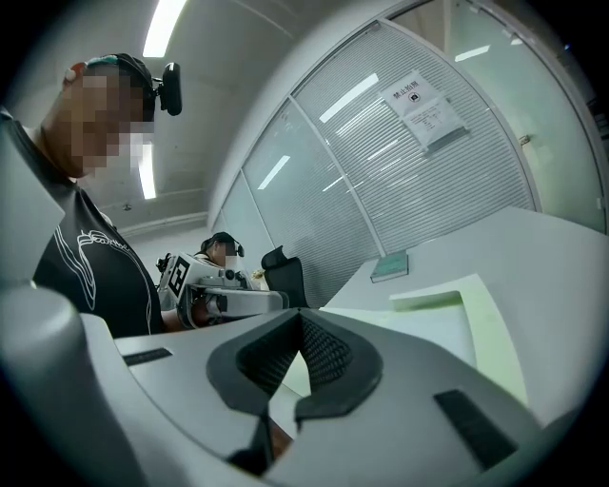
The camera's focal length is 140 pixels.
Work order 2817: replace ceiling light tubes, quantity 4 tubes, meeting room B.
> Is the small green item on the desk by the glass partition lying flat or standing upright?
It is lying flat on the desk.
> For this image, determine the depth of the surface at (248, 270). (Unit: metres) Leave out the unit.
2.29
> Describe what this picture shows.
A wide-angle view past a gripper with dark textured jaws shows a white desk by a glass partition, with two people wearing head-mounted devices on the left.
> Along the viewing direction, how far away is the paper located at (423, 329)? (Unit: metres) Leave out the unit.
0.24
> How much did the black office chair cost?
Can't tell from the photo.
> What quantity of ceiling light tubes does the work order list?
The work order lists 4 tubes.
